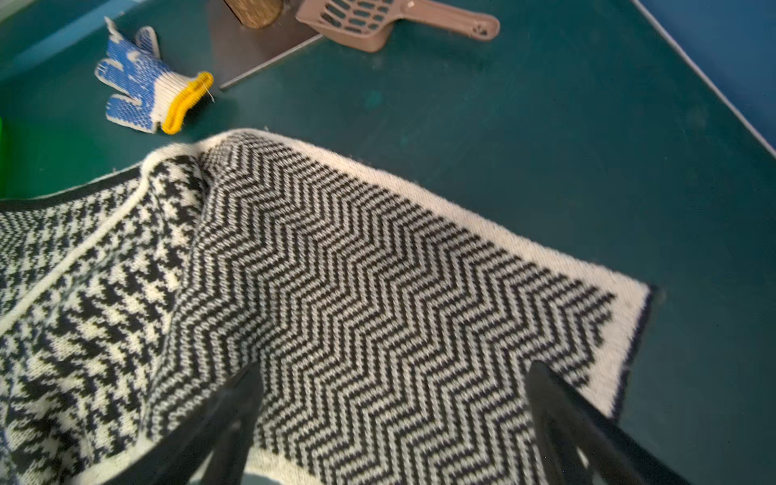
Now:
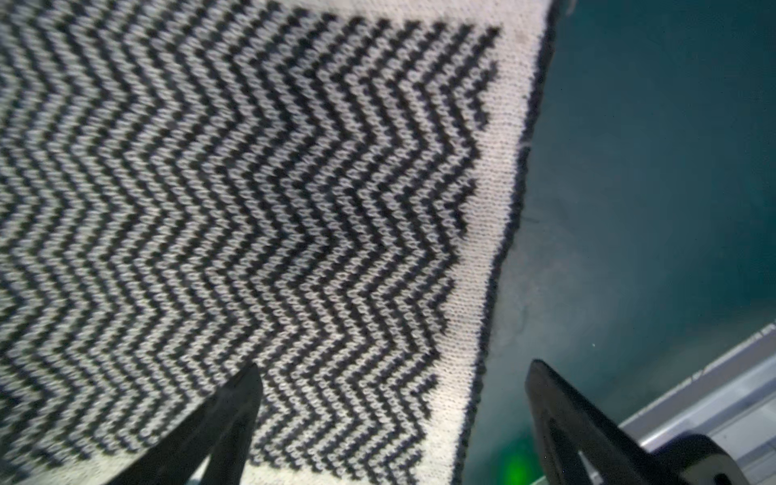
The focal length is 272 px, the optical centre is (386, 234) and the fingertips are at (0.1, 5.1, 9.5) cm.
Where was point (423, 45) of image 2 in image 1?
[567, 288]
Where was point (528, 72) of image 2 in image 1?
[632, 325]
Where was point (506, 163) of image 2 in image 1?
[612, 374]
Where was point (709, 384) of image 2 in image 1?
out of view
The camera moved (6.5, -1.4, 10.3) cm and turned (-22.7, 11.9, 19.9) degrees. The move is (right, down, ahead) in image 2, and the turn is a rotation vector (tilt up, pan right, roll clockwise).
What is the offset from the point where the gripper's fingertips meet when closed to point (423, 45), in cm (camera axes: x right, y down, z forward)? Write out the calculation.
Match in image 1: (567, 288)
Lens distortion: small, but non-square pixels can throw off triangulation
Depth by eye ≈ 10.9 cm
Right of the camera ≈ 1.5 cm
Down from the camera ≈ -7.1 cm
From the fingertips = (right, down, depth) − fingertips = (1.5, -7.1, 10.9) − (0.1, 5.1, 9.5) = (1.4, -12.2, 1.4) cm
Between the fingers? no
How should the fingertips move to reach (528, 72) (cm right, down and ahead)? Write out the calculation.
Match in image 1: (632, 325)
Lens distortion: small, but non-square pixels can throw off triangulation
Depth by eye ≈ 11.0 cm
Right of the camera ≈ 5.7 cm
Down from the camera ≈ -6.1 cm
From the fingertips = (right, down, depth) − fingertips = (5.7, -6.1, 11.0) − (0.1, 5.1, 9.5) = (5.6, -11.2, 1.5) cm
Between the fingers? no
